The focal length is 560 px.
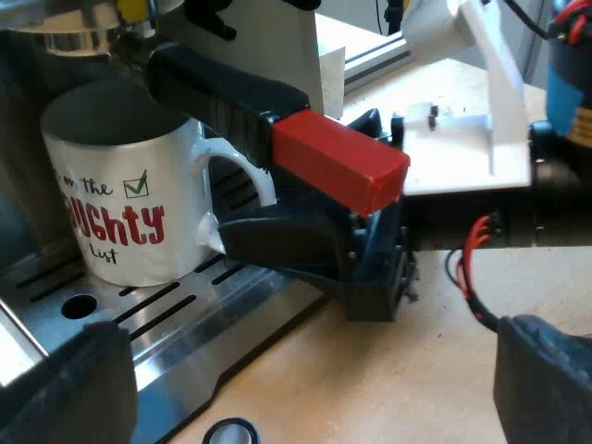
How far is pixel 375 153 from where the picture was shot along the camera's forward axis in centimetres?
18.2

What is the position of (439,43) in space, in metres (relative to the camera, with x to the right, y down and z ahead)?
(0.056, -0.079, 0.232)

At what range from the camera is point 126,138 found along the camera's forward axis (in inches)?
12.47

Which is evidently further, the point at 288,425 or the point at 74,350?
the point at 288,425

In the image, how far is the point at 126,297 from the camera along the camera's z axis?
321mm

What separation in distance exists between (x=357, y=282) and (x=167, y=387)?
13.5 cm

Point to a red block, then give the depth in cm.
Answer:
(338,162), 17.8 cm

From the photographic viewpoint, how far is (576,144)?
0.21 metres

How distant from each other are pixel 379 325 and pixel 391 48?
1.348 ft

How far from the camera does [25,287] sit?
325mm

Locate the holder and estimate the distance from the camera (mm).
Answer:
(231, 92), 204 mm

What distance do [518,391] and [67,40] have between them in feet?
0.67

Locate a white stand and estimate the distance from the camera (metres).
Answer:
(462,139), 0.235 metres

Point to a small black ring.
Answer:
[229, 432]

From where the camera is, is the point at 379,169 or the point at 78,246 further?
the point at 78,246

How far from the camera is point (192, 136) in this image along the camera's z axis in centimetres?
29.3

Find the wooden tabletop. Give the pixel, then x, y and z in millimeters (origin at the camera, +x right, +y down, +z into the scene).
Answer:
(388, 379), at (52, 88, 345)

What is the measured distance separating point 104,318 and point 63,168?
8.4cm

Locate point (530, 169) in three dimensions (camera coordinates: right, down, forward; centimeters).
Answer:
(9.0, -2.6, 22.5)

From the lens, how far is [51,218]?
0.34m

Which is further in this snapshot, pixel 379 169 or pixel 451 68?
pixel 451 68

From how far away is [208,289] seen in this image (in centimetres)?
32.7
